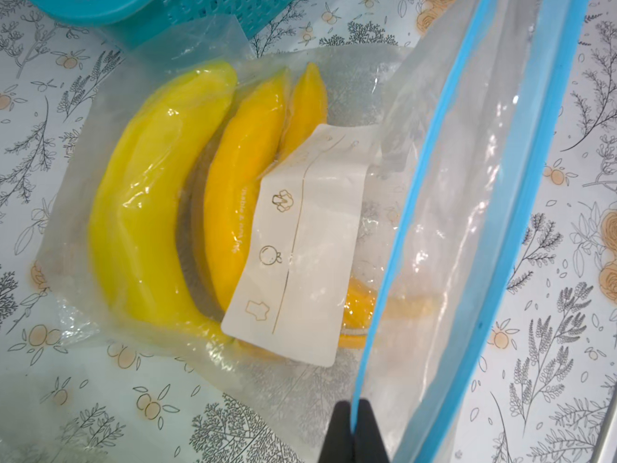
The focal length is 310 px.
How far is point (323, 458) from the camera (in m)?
0.067
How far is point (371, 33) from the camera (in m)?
0.292
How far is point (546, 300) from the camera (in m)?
0.233
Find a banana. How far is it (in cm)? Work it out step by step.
Location: (167, 133)
Edges: (155, 324), (165, 84)
Size in pixels = √((165 - 155)² + (324 - 84)²) = 240 px
Physical size ≈ 11.4 cm
Depth = focal length · physical size / size in pixels = 310 · 11.4 / 240 = 14.7 cm
